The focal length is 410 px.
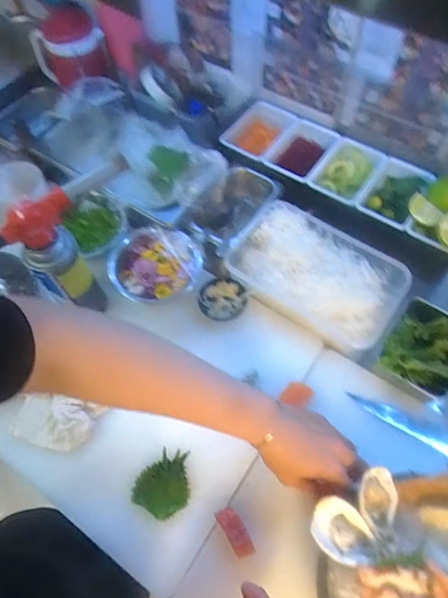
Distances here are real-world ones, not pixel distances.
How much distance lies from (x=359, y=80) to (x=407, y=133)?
12.0 centimetres

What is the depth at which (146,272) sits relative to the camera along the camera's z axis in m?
0.614

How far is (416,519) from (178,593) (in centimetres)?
29.0

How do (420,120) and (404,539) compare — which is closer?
(404,539)

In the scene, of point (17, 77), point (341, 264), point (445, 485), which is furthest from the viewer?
point (17, 77)

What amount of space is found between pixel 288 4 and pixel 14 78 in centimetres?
59.5

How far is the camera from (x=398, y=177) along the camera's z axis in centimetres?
73.4

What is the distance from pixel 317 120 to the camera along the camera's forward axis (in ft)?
2.532

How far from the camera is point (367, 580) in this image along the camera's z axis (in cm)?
40.6

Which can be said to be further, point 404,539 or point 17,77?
point 17,77

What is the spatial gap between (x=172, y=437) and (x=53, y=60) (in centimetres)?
76.7

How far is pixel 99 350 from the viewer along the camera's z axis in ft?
1.122

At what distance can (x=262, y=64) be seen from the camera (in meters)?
0.754

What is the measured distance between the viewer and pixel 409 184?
732 mm

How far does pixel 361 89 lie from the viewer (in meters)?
0.684

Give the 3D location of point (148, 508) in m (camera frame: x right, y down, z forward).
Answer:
(-0.095, 0.262, 0.512)

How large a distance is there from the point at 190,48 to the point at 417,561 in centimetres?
90.6

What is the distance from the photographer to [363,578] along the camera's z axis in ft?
1.336

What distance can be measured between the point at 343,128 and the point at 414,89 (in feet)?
0.494

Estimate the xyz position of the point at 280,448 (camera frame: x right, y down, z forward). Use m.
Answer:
(0.063, 0.169, 0.462)

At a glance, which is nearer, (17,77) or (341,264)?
(341,264)

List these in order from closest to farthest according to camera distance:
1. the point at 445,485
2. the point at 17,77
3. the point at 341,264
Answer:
1. the point at 445,485
2. the point at 341,264
3. the point at 17,77

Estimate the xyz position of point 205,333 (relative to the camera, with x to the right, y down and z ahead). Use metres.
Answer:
(-0.029, 0.053, 0.636)
